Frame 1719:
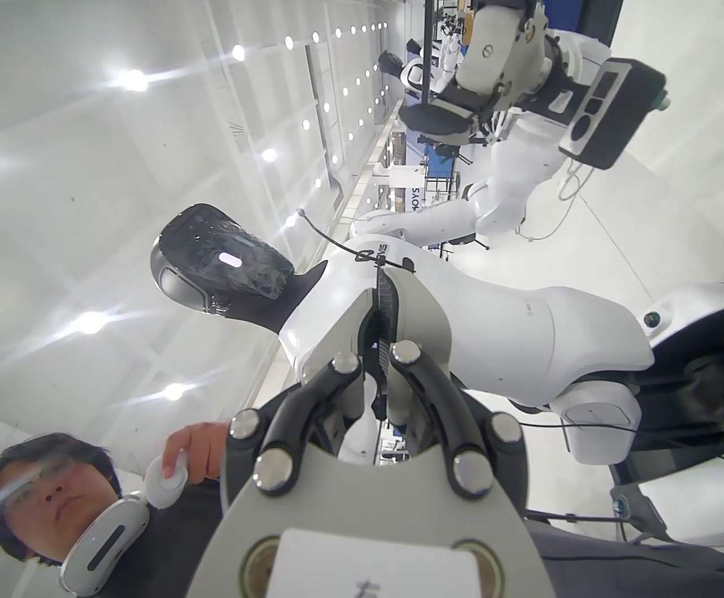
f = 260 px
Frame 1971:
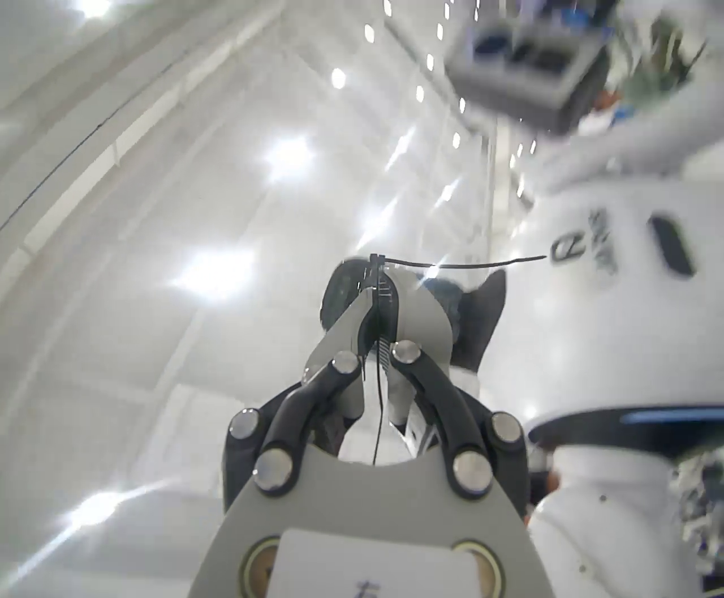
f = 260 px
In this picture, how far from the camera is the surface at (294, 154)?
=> 2.92 metres
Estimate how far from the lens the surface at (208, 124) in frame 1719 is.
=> 2.82 metres
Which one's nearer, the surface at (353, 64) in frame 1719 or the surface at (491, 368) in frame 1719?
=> The surface at (491, 368) in frame 1719
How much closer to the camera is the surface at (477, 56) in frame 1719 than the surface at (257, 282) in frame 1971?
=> 2.30 metres
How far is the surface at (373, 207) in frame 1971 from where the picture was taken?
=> 3.44 metres
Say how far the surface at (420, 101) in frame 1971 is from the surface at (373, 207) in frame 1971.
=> 2.36 metres
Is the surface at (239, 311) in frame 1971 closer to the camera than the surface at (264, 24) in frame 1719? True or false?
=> True
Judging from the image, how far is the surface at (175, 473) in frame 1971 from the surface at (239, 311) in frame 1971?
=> 1.25 metres
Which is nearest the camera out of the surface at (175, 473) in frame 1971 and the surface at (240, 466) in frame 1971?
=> The surface at (240, 466) in frame 1971
